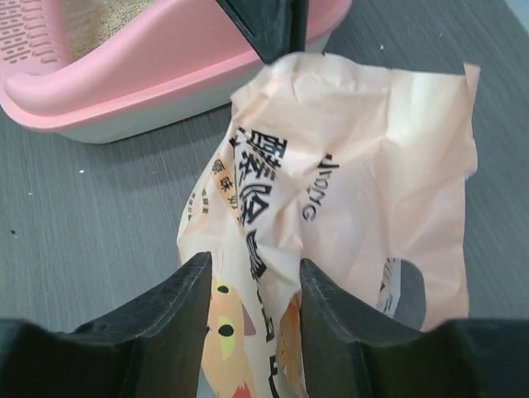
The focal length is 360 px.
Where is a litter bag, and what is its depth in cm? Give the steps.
Position in the image: (340, 166)
Edges: (178, 242), (463, 257)
Size in the image = sqrt((463 - 178)^2 + (257 - 242)^2) = 285 px
Actual size ≈ 15.6 cm
Depth = focal length * actual size / size in the image = 360 * 15.6 / 285 = 19.7 cm
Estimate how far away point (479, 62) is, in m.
0.38
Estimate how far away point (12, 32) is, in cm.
34.8
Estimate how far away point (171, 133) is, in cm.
40.1
